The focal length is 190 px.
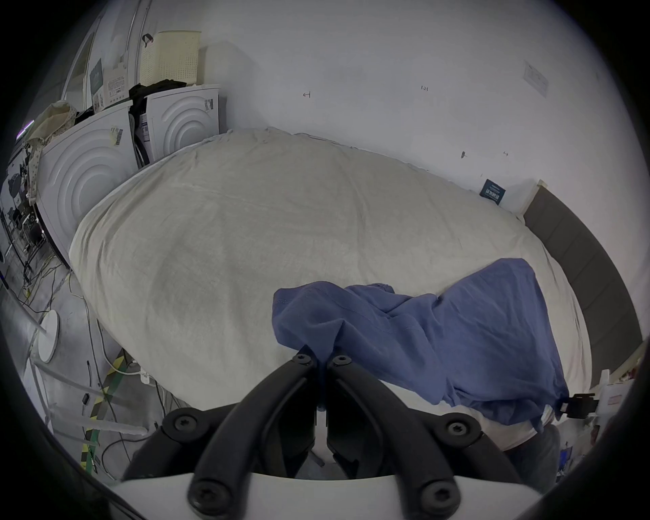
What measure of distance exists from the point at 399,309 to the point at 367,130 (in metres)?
1.09

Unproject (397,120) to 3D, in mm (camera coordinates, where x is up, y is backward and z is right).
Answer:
(785, -838, 404)

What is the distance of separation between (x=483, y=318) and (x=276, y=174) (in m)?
0.58

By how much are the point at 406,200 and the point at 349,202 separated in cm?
20.2

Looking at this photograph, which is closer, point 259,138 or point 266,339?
point 266,339

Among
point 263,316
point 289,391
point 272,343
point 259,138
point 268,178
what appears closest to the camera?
point 289,391

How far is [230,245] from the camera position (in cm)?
29.4

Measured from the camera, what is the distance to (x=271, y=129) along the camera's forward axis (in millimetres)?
1032

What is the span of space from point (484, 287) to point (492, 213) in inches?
27.23

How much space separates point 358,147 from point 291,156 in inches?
23.45

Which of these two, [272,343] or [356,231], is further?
[356,231]

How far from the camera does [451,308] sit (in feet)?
0.83

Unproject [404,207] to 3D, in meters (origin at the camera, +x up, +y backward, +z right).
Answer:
(0.145, -0.478, 0.213)

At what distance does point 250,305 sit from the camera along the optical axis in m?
0.23

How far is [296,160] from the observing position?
59.0cm

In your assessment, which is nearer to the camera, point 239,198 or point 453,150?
point 239,198

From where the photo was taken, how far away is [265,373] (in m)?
0.18

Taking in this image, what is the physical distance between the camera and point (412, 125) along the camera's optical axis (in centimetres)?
83.5

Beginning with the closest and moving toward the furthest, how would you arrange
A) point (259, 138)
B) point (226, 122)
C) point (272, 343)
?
point (272, 343) < point (259, 138) < point (226, 122)

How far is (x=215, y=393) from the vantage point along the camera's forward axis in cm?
15.7

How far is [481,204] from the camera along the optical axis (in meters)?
0.73

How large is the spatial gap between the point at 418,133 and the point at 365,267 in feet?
3.36

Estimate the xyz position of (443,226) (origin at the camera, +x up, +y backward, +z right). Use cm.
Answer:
(9.1, -45.1, 31.8)
